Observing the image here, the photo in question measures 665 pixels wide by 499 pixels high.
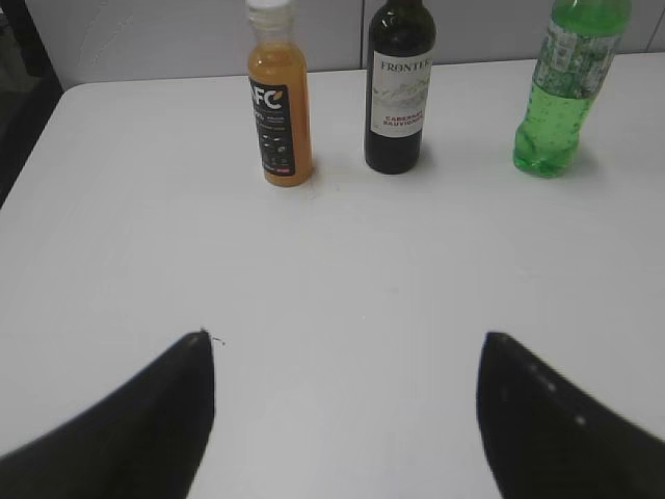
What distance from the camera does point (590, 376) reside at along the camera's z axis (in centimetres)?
38.4

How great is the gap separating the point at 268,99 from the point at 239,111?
19.4 cm

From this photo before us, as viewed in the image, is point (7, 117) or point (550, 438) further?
point (7, 117)

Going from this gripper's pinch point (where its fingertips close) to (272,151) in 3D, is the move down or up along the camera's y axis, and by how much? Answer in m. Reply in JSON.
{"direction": "up", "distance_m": 0.115}

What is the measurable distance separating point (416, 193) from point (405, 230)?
0.056m

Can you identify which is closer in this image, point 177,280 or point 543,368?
point 543,368

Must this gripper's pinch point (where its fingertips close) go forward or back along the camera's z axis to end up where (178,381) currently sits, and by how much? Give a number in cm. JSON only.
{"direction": "back", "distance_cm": 2.4}

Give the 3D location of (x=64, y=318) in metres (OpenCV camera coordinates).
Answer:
(-0.221, 0.068, 0.419)

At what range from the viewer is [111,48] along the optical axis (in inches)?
25.55

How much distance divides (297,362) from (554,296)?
0.224m

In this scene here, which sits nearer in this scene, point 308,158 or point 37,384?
point 37,384

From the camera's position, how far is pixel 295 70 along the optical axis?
442mm

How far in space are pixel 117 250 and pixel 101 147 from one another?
0.169m

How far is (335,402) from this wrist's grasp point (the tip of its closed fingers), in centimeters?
26.6

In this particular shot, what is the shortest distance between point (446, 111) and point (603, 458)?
60.7 centimetres

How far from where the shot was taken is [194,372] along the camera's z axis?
0.105 meters

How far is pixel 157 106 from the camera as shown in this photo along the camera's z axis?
25.24 inches

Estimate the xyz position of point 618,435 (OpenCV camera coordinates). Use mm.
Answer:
(42, 30, 77)

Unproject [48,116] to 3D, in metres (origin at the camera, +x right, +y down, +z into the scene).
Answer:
(-0.370, -0.152, 0.662)

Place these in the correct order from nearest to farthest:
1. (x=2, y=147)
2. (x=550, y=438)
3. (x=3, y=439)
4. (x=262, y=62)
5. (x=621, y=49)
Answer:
(x=550, y=438) < (x=3, y=439) < (x=262, y=62) < (x=2, y=147) < (x=621, y=49)

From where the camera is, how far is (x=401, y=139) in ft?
1.682

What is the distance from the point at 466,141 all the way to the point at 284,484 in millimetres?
420

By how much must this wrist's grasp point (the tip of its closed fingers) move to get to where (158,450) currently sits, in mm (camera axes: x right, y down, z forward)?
(-33, 5, -31)

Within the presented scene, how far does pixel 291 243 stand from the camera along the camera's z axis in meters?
0.480

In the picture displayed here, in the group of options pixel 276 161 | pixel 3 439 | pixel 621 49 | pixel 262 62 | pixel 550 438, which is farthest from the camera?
pixel 621 49

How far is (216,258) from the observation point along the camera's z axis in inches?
18.37

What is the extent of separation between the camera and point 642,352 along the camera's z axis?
15.66 inches
